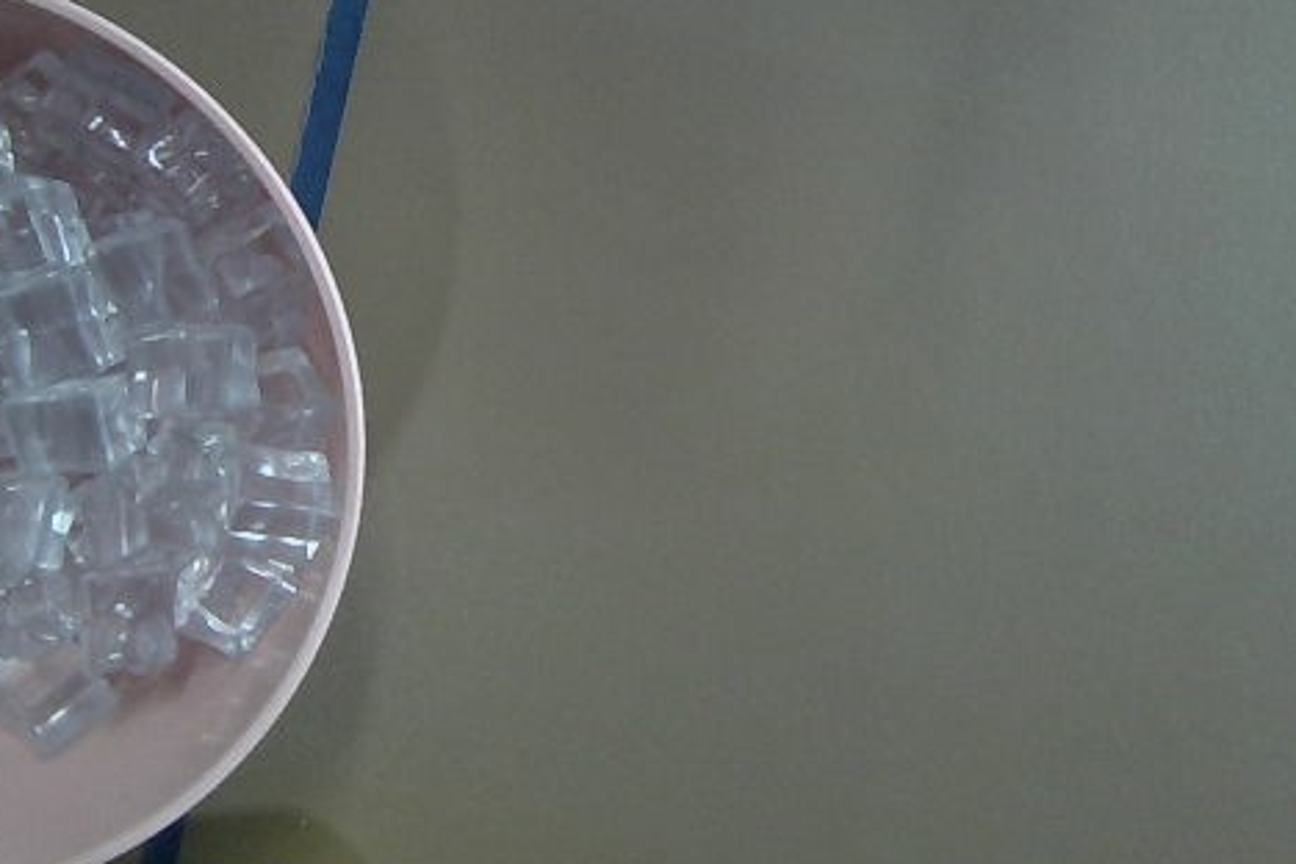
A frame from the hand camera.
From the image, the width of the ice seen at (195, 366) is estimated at 0.029 metres.
